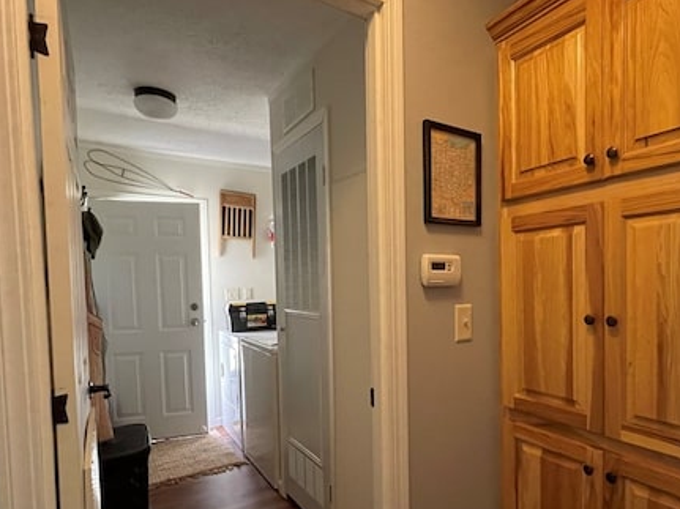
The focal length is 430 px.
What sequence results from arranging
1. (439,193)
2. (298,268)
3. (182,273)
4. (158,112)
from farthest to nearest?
(182,273)
(158,112)
(298,268)
(439,193)

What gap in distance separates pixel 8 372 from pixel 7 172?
0.35 metres

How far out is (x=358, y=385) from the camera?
69.1 inches

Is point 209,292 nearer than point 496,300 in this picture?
No

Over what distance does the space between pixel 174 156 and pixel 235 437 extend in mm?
2496

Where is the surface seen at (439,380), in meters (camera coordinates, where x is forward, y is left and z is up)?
(1.33, -0.33, -0.41)

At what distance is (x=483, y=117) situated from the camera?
4.83ft

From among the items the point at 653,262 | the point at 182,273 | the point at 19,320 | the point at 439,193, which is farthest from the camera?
the point at 182,273

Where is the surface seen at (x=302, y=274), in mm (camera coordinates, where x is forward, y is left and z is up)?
(2364, 184, -122)

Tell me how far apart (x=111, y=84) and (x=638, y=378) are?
9.64ft

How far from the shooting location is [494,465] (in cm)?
142

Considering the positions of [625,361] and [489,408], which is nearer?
[625,361]

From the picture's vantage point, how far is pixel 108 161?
390cm

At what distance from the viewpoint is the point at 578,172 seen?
3.96 ft

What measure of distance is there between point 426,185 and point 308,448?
163cm

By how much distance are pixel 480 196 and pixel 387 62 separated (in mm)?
504

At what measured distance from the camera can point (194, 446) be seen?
362 centimetres

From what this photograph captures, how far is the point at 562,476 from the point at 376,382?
66cm

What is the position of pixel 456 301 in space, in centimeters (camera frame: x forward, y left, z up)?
(137, -39, -16)

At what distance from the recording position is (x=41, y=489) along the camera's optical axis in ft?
2.71

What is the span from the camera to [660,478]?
0.96 m

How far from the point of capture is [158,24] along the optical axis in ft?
6.81

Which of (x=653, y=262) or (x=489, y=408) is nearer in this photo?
(x=653, y=262)
